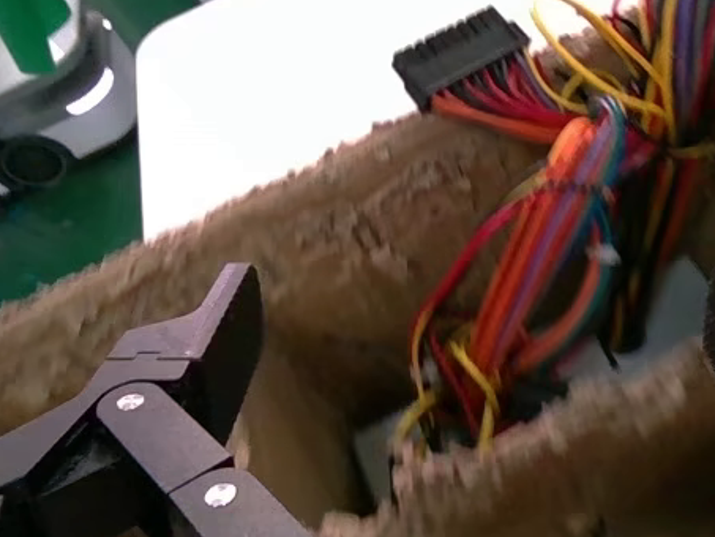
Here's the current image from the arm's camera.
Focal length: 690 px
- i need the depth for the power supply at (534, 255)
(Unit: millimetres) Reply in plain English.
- The distance between the lens and the power supply at (534, 255) is 198 millimetres.
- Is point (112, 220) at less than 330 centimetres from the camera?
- yes
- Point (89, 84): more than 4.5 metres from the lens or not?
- no
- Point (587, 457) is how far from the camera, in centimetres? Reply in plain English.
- The depth of point (587, 457) is 18.3 centimetres.
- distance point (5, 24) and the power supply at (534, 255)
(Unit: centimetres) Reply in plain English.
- In the real scene, point (5, 24) and the power supply at (534, 255) are separated by 127.0 centimetres, point to point.
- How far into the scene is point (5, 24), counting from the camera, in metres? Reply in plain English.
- Point (5, 24) lies at roughly 1.216 metres from the camera.
